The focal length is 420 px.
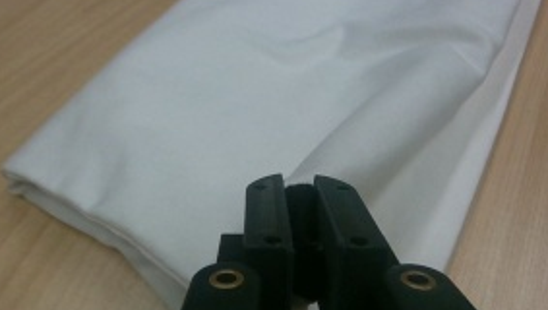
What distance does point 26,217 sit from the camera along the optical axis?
17.5cm

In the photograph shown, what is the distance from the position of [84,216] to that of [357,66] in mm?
143

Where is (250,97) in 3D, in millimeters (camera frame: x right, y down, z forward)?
(-11, -27, 201)

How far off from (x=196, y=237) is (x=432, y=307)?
11.0cm

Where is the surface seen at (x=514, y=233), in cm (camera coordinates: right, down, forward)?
(8.9, 2.9, 15.9)

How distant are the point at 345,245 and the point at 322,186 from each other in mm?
31

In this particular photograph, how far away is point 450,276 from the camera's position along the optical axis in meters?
0.149

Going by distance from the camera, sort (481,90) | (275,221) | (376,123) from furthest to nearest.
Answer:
(481,90) > (376,123) > (275,221)

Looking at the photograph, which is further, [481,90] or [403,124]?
[481,90]

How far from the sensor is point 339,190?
0.101 m

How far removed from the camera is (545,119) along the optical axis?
0.194 m

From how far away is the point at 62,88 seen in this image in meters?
0.230

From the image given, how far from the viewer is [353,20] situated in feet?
0.765

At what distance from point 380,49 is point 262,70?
2.38 inches

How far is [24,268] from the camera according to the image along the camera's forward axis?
159 millimetres

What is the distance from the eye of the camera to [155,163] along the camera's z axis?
0.179 metres

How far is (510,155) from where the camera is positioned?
0.598 feet

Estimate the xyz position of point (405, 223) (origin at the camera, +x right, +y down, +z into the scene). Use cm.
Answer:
(5.0, 2.6, 16.1)

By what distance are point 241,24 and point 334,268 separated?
18.5cm

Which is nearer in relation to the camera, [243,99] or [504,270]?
[504,270]

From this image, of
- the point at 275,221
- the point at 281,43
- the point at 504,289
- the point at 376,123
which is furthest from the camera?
the point at 281,43

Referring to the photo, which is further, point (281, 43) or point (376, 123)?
point (281, 43)

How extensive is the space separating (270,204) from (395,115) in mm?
98
